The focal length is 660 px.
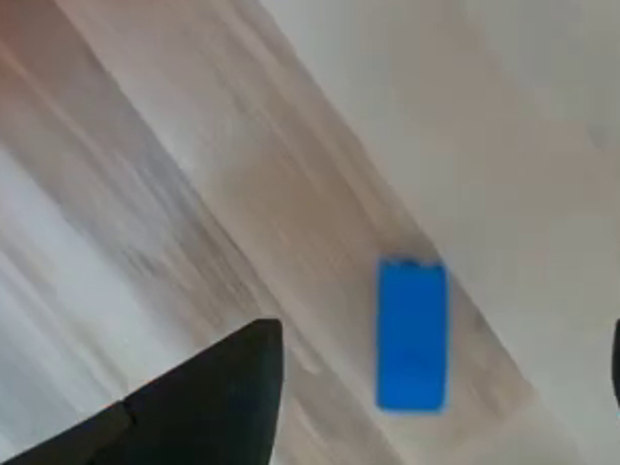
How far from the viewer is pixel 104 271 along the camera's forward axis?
190 millimetres

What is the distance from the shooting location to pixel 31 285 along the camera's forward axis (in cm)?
19.2

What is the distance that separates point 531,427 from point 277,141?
11.1cm

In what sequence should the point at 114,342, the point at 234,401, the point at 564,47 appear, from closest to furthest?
the point at 234,401 < the point at 564,47 < the point at 114,342

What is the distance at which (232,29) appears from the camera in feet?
0.584

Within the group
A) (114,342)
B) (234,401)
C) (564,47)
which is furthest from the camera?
(114,342)

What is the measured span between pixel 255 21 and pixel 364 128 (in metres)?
0.040

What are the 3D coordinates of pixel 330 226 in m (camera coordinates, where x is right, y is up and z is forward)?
(0.006, 0.002, 0.183)

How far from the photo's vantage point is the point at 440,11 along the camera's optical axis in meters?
0.173

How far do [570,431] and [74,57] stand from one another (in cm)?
17.4

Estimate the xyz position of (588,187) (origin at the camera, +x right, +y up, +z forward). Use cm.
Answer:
(7.8, 1.3, 17.6)

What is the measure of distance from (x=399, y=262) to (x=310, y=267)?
0.025m

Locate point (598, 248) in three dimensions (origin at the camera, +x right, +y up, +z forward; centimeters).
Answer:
(8.2, -0.5, 17.8)

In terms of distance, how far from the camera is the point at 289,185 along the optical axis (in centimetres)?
18.3

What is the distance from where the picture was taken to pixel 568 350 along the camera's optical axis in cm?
18.3

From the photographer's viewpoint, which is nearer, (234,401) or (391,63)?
(234,401)

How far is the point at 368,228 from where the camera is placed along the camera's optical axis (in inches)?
7.19

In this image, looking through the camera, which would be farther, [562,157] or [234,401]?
[562,157]

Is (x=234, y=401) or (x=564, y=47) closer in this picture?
(x=234, y=401)

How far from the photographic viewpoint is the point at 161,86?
18.1cm

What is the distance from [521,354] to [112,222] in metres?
0.120

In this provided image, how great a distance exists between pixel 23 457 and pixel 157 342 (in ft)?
0.420

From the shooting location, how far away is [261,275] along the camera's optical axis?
0.612 feet
